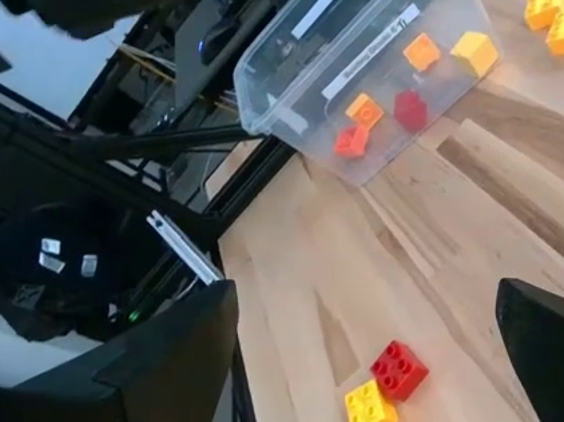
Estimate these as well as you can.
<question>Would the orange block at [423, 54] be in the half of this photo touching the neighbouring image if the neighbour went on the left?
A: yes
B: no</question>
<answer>B: no</answer>
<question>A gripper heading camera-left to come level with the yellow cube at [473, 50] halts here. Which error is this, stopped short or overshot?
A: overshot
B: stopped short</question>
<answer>A: overshot</answer>
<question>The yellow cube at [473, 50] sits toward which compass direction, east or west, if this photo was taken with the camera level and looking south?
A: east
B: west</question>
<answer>B: west</answer>
